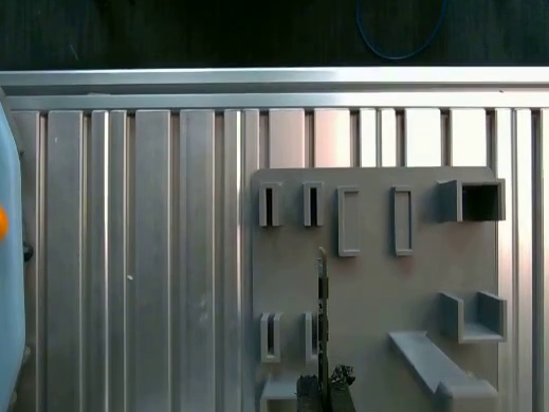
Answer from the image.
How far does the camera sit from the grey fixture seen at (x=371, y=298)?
It's roughly 13.9 inches from the lens.
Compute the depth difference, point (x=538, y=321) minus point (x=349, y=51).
Roughly -31.9 inches.
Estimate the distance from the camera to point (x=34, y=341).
Roughly 14.8 inches from the viewpoint.
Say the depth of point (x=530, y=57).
Looks like 44.5 inches.
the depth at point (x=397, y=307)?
Roughly 13.8 inches.
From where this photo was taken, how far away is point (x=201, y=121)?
Its depth is about 14.8 inches.
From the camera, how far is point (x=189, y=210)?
14.6 inches or so.
